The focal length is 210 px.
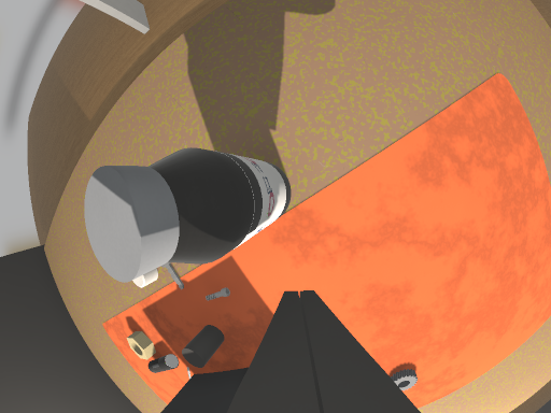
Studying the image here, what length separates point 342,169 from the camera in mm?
136

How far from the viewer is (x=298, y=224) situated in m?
0.15

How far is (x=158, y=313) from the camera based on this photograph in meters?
0.21

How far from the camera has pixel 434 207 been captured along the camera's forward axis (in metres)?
0.12

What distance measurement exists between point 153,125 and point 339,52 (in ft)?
0.58

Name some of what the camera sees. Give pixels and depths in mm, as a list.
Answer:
- bolt (224,293): 165 mm
- battery (164,364): 198 mm
- cylinder (203,346): 155 mm
- key (173,274): 185 mm
- gear (405,375): 129 mm
- bottle (195,208): 56 mm

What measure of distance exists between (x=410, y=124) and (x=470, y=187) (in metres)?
0.07

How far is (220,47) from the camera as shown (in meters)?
0.15

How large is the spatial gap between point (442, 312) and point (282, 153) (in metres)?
0.18

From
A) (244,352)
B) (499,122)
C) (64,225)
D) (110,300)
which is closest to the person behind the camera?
(499,122)

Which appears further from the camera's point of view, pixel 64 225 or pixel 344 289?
pixel 64 225

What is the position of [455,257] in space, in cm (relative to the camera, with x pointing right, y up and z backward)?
(13.5, -3.8, -11.8)

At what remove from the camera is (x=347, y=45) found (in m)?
0.12

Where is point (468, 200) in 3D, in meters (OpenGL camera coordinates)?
(0.140, 0.004, -0.111)

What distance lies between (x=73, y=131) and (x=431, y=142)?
95.78 inches

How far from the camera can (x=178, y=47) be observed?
0.16 m

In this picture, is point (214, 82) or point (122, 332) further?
point (122, 332)

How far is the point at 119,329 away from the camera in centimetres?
25.4
